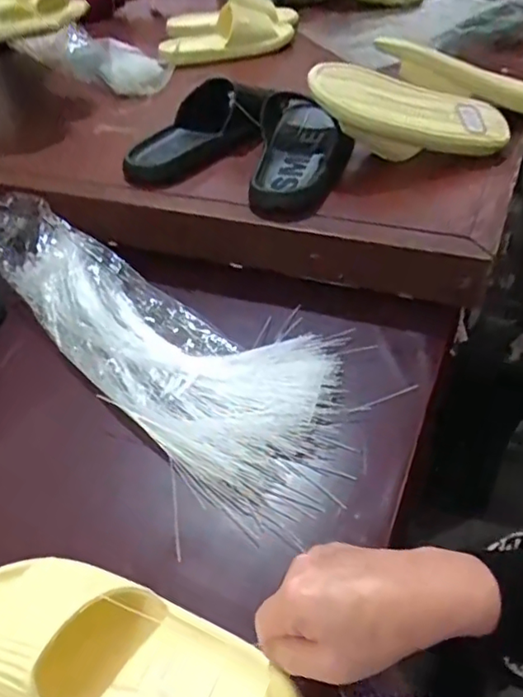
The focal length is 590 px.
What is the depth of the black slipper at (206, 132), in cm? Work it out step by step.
Edge pixels: (123, 170), (272, 91)
Actual size across the view ≈ 21.6 cm
Size in the image = √((272 - 123)² + (170 - 91)²) = 169 px
Distance = focal length × actual size / size in the image = 590 × 21.6 / 169 = 75.4 cm
